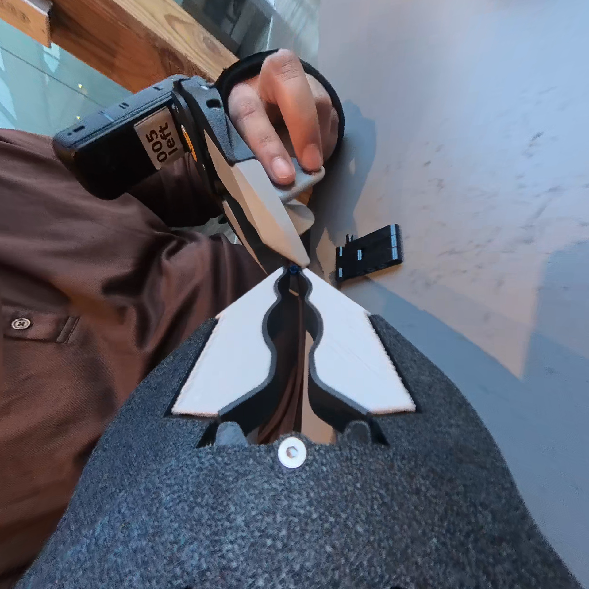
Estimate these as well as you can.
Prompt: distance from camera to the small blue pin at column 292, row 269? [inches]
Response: 5.4 inches.

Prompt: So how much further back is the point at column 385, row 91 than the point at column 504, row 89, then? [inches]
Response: 2.6 inches.

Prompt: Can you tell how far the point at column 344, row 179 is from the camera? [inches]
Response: 8.0 inches.

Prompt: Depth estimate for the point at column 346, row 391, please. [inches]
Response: 2.7 inches.

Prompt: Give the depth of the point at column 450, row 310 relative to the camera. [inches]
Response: 4.6 inches.

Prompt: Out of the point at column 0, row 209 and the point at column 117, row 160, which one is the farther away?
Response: The point at column 0, row 209.

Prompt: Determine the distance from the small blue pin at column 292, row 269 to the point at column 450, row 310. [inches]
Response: 3.2 inches.

